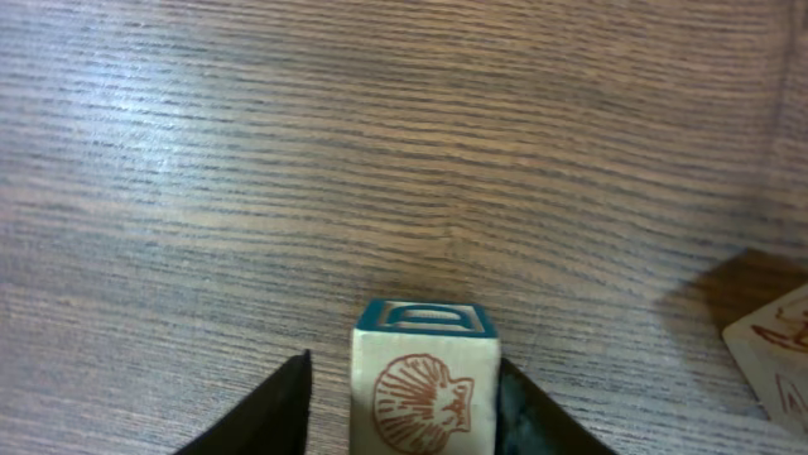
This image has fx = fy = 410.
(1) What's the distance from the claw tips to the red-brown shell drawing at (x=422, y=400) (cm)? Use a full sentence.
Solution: Distance from the claw tips to the red-brown shell drawing at (x=422, y=400) is estimated at 1.6cm.
